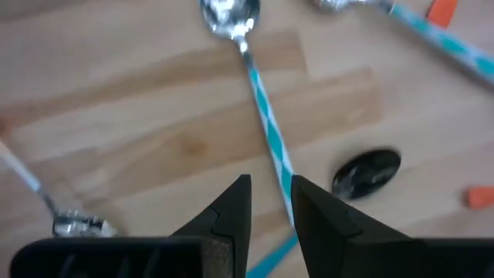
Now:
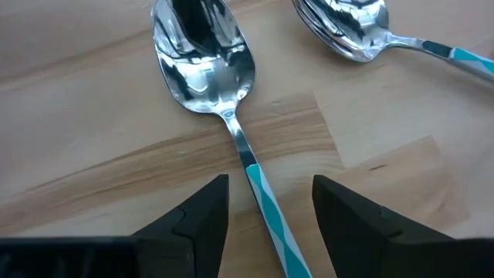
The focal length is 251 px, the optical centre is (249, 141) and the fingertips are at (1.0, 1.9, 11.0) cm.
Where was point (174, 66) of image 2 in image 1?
[209, 2]
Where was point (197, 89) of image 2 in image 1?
[222, 20]
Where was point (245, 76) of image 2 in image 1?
[252, 12]
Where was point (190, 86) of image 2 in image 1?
[218, 17]
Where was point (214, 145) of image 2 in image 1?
[229, 59]
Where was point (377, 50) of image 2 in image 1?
[345, 4]
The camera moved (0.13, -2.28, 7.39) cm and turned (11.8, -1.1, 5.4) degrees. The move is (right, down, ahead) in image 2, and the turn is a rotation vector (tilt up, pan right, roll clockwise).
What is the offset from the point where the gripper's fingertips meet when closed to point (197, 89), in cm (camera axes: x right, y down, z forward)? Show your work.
Same point in image 1: (222, 20)
Lens distortion: small
With the camera's turn undone = (222, 20) rotated by (-11.8, 1.1, -5.4) degrees = (220, 81)
Shift in x = 220 - 197 = 23 px
Pixels from centre = 220 - 249 = -29 px
Depth = (focal length × move right - pixels from centre × move ahead) / shift = (251 × 0.13 - (-29) × 7.39) / 23 = (32.63 - (-214.31)) / 23 = 246.94 / 23 = 10.7 cm
Right of the camera = (x - centre x) × depth / focal length = (197 - 249) × 10.7 / 251 = -2.2 cm
Down from the camera = (y - centre y) × depth / focal length = (89 - 141) × 10.7 / 251 = -2.2 cm
Offset = (right, down, depth) - fingertips = (-2.2, -2.2, 10.7) - (1.0, 1.9, 11.0) = (-3.2, -4.1, -0.3) cm
Would the fingertips close on that exact spot? no
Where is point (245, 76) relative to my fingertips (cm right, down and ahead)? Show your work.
Same point in image 1: (252, 12)
Lens distortion: small
With the camera's turn undone = (252, 12) rotated by (-11.8, 1.1, -5.4) degrees = (248, 72)
Shift in y = 72 - 76 = -4 px, too small to triangulate
Depth by eye ≈ 11.7 cm
Right of the camera = (x - centre x) × depth / focal length = (245 - 249) × 11.7 / 251 = -0.2 cm
Down from the camera = (y - centre y) × depth / focal length = (76 - 141) × 11.7 / 251 = -3.0 cm
Offset = (right, down, depth) - fingertips = (-0.2, -3.0, 11.7) - (1.0, 1.9, 11.0) = (-1.2, -4.9, 0.7) cm
Would the fingertips close on that exact spot? no
